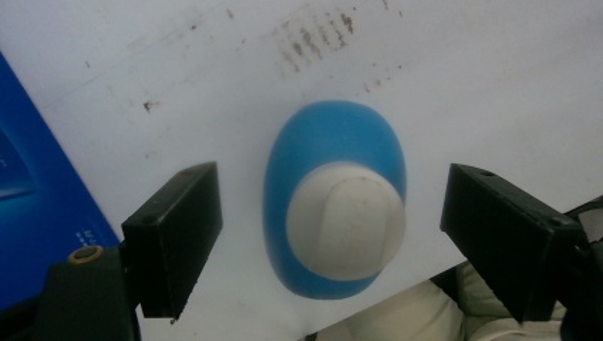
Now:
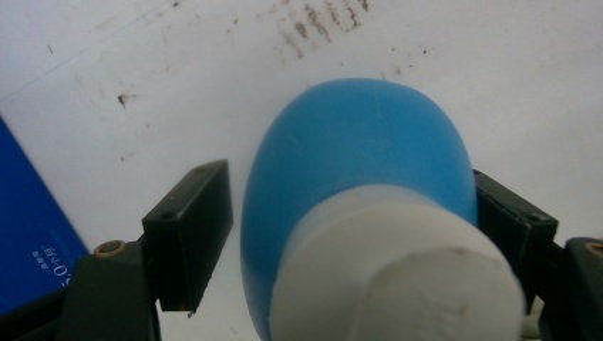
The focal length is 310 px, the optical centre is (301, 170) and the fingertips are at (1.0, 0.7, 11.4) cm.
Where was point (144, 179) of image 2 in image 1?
[165, 174]
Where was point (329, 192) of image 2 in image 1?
[315, 166]
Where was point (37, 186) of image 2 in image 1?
[74, 180]
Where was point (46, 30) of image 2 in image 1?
[84, 48]
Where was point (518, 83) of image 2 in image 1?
[477, 93]
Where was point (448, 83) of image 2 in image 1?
[420, 92]
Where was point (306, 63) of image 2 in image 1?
[302, 76]
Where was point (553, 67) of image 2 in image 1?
[506, 81]
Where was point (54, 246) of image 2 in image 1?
[91, 229]
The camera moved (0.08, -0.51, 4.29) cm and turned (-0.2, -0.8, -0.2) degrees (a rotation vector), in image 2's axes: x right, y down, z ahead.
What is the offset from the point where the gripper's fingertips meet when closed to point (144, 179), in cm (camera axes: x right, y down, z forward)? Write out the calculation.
Same point in image 1: (165, 174)
Lens distortion: small
Corrected for the turn = (165, 174) rotated by (0.2, 0.8, 0.2) degrees = (170, 172)
Disparity in x = 170 - 144 = 26 px
Pixels from centre = 170 - 301 = -131 px
Depth = (focal length · move right - pixels from centre · move ahead) / disparity = (310 · 0.08 - (-131) · 4.29) / 26 = (24.8 - (-561.99)) / 26 = 586.79 / 26 = 22.6 cm
Right of the camera ≈ -11.6 cm
Down from the camera ≈ 0.7 cm
From the fingertips = (right, down, depth) - fingertips = (-11.6, 0.7, 22.6) - (1.0, 0.7, 11.4) = (-12.6, 0.0, 11.2) cm
Would closing now pinch that exact spot? no
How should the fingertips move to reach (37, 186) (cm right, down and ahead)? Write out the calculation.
Same point in image 1: (74, 180)
Lens distortion: small
Corrected for the turn = (74, 180) rotated by (0.2, 0.8, 0.2) degrees = (81, 178)
Disparity in x = 81 - 37 = 44 px
Pixels from centre = 81 - 301 = -220 px
Depth = (focal length · move right - pixels from centre · move ahead) / disparity = (310 · 0.08 - (-220) · 4.29) / 44 = (24.8 - (-943.8)) / 44 = 968.6 / 44 = 22.0 cm
Right of the camera ≈ -19.0 cm
Down from the camera ≈ 1.2 cm
From the fingertips = (right, down, depth) - fingertips = (-19.0, 1.2, 22.0) - (1.0, 0.7, 11.4) = (-20.0, 0.5, 10.6) cm
Would closing now pinch that exact spot? no
